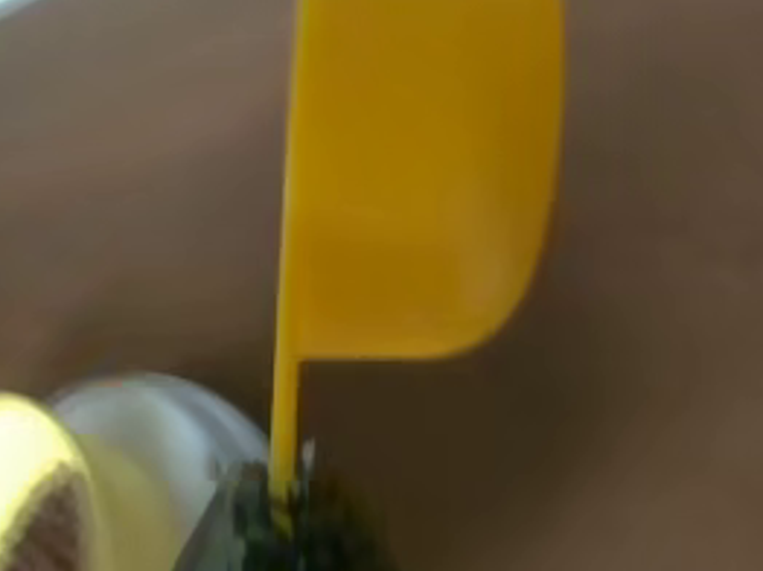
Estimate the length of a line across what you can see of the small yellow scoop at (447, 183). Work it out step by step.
True size: about 2.9 cm
Endpoints: (285, 171), (552, 191)
Apparent size = sqrt((552 - 285)^2 + (191 - 171)^2) = 268 px
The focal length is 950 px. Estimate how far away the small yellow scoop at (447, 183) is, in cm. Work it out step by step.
Distance = focal length * true size / apparent size = 950 * 2.9 / 268 = 10.3 cm
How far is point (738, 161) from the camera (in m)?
0.270
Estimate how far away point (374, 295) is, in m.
0.101
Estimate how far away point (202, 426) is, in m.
0.309
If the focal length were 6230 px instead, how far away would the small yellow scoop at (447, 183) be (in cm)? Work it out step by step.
Distance = focal length * true size / apparent size = 6230 * 2.9 / 268 = 67.4 cm
